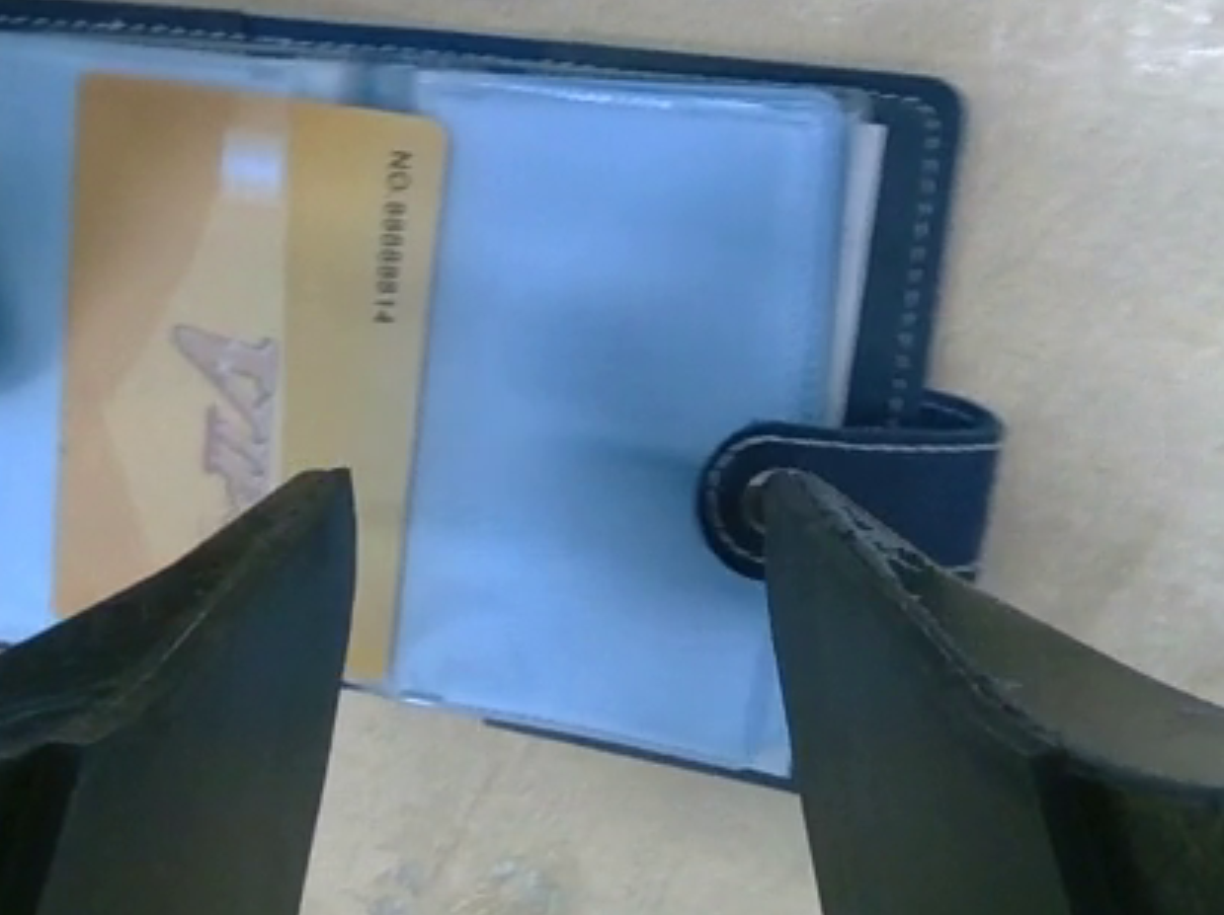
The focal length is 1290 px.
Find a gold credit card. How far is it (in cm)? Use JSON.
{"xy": [256, 202], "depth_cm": 17.6}
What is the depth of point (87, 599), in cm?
19.3
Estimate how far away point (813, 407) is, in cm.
17.5
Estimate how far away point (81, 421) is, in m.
0.19
